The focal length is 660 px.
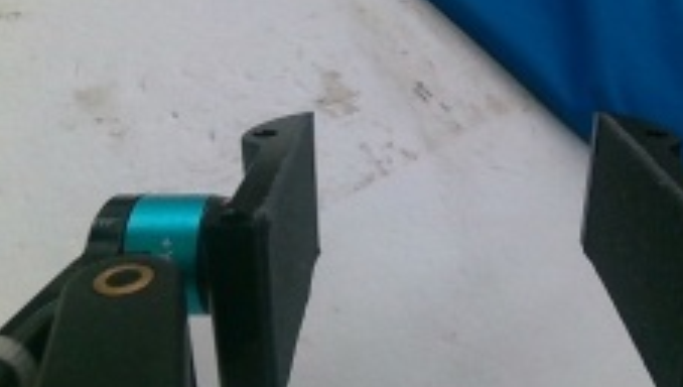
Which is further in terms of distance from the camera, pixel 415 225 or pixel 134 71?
pixel 134 71

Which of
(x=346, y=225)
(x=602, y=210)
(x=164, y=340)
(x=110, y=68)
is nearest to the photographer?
(x=164, y=340)

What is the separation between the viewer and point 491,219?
0.647 feet

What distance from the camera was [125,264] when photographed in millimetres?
75

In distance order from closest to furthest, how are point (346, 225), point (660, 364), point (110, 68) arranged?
point (660, 364) → point (346, 225) → point (110, 68)

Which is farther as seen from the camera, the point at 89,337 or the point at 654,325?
the point at 654,325

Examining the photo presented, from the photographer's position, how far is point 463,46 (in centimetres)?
24.8

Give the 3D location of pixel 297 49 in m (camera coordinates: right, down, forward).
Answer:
(-0.015, -0.051, 0.233)

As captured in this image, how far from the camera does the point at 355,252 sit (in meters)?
0.18

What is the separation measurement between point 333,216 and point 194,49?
0.08 metres

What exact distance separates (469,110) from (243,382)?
0.531ft

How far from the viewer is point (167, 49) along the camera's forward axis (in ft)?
0.73

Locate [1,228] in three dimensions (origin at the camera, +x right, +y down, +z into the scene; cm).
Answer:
(-8.6, 0.8, 17.4)

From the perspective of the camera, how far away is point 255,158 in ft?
0.31

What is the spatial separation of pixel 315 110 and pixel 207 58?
0.04 metres

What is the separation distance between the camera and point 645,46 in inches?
10.07

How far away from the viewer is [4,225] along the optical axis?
0.573 ft

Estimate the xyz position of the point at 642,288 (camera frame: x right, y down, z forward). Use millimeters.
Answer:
(42, 13, 90)

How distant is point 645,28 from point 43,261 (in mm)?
239

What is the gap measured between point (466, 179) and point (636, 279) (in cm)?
11.5

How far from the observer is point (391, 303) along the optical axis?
0.17 m

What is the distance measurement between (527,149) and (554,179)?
14mm

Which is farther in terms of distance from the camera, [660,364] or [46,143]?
[46,143]
